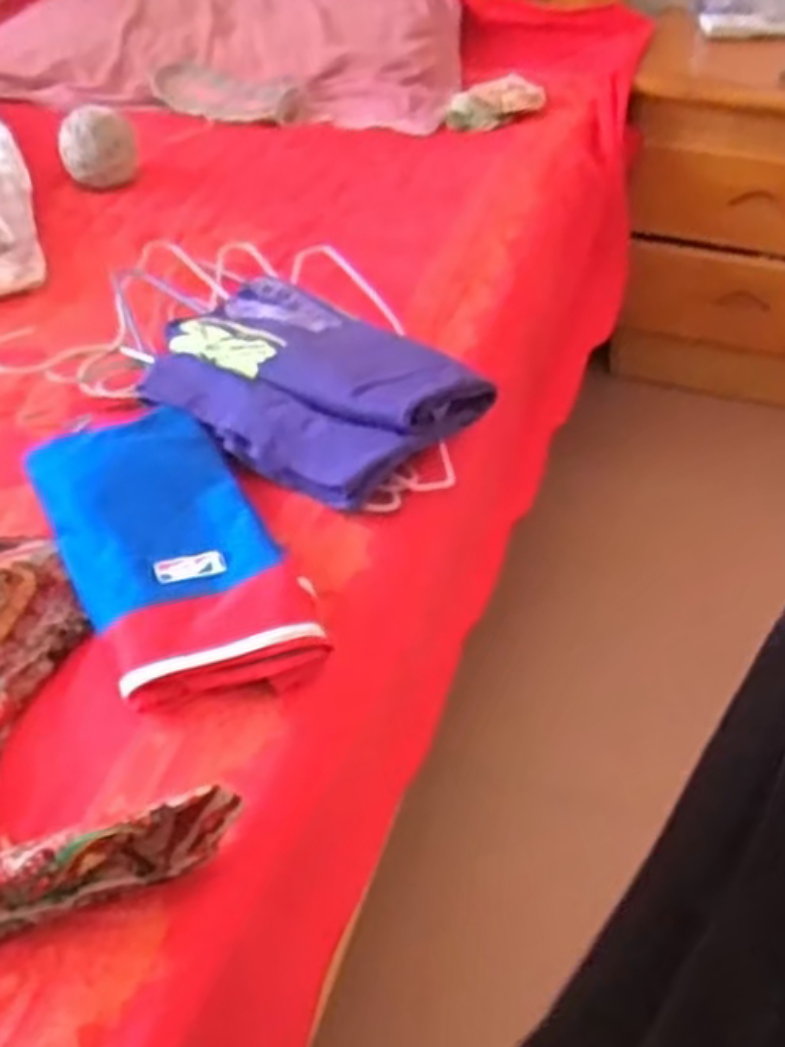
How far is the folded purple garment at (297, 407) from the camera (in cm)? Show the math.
Opposite edges: (171, 325), (436, 446)
Physical span ≈ 24.8 cm
Apparent span = sqrt((436 - 171)^2 + (446 - 325)^2) = 291 px
Focal length ≈ 1050 px
Distance from the camera = focal length * physical span / apparent span = 1050 * 24.8 / 291 = 89.5 cm
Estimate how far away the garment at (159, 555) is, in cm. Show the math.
Opposite edges: (107, 424), (232, 689)
Physical span ≈ 20.7 cm
Apparent span = sqrt((232 - 107)^2 + (689 - 424)^2) = 293 px
Distance from the camera = focal length * physical span / apparent span = 1050 * 20.7 / 293 = 74.2 cm
